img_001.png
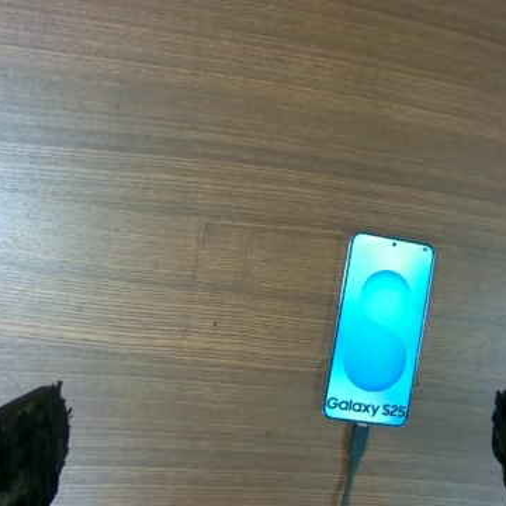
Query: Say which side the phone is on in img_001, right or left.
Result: right
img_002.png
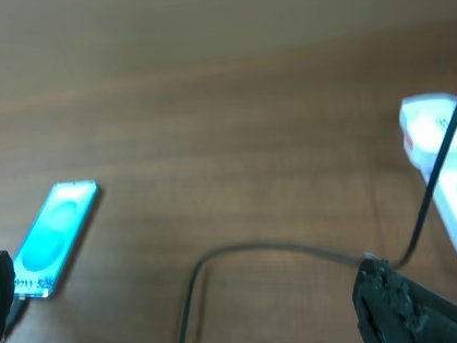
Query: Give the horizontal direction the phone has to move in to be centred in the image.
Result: right
